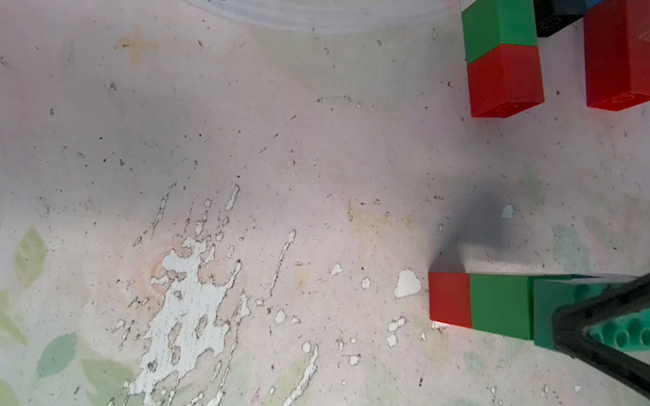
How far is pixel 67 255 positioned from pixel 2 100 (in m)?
0.090

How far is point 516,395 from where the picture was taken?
1.041 ft

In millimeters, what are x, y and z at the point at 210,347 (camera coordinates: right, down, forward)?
(-70, 82, 233)

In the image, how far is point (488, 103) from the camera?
1.031ft

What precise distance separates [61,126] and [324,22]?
7.22 inches

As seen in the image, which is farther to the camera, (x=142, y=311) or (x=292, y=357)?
(x=292, y=357)

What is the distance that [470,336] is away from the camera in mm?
307

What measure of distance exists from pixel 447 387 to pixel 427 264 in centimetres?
8.0

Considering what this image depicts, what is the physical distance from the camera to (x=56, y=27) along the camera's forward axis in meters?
0.215

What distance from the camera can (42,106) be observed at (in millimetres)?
207

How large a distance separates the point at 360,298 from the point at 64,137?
8.17 inches

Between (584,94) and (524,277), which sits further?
(584,94)

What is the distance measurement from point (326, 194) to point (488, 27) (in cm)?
16.3

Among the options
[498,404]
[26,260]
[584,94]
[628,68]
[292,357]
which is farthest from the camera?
[584,94]

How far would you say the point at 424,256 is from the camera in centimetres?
29.8

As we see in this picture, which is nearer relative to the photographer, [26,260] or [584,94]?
[26,260]

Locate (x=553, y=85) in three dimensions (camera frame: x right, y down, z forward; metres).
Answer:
(0.177, -0.087, 0.362)

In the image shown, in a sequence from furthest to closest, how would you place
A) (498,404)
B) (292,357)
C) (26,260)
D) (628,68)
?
(628,68) → (498,404) → (292,357) → (26,260)

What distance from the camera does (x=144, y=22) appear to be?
0.236 meters

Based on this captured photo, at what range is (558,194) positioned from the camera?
1.155 feet

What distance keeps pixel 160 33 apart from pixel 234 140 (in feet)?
0.254

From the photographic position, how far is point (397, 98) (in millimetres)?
303

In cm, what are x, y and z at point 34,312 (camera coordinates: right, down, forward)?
(-16.0, 5.7, 19.6)
